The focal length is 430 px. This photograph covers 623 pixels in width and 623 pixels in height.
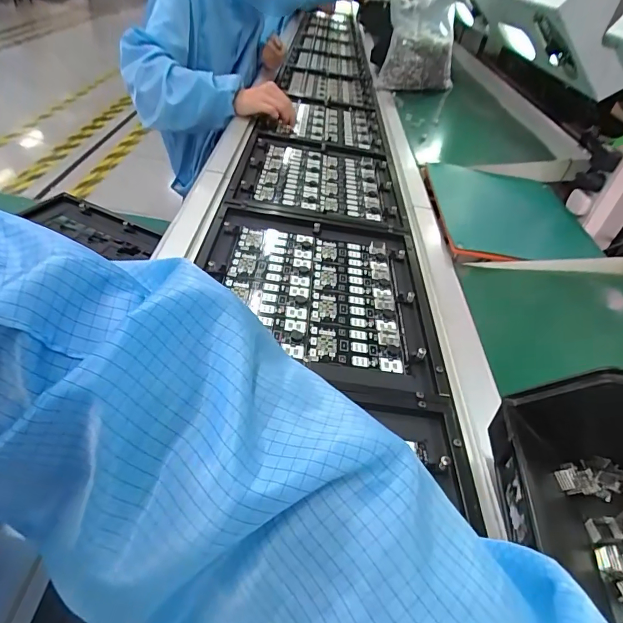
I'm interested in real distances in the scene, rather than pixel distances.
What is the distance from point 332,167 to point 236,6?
1.941ft

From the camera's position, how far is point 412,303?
0.504m

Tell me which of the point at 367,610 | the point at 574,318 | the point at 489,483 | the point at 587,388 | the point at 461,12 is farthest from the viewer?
the point at 461,12

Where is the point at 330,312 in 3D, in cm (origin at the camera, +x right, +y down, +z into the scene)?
(2.1, 0.1, 47.5)

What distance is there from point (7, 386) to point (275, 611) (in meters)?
0.122

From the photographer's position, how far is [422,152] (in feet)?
3.873

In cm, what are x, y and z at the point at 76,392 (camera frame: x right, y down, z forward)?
(-7.3, 2.5, 13.3)

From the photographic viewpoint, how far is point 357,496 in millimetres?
155

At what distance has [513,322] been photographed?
0.547m

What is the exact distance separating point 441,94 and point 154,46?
883mm

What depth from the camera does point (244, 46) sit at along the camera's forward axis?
1180 mm

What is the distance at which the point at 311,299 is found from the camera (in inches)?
19.16

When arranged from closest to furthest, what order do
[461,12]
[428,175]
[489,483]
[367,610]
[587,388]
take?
[367,610] → [587,388] → [489,483] → [428,175] → [461,12]

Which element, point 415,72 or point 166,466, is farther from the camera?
point 415,72

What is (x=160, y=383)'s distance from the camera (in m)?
0.148

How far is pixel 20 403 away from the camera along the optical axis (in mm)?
140

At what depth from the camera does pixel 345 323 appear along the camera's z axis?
466 millimetres

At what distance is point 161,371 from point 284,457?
53 mm

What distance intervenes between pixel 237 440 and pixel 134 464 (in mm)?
36

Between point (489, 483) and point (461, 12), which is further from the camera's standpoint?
point (461, 12)

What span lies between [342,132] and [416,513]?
97.6cm

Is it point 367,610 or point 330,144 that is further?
point 330,144

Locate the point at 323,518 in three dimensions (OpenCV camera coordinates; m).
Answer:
(0.004, 0.073, 0.151)
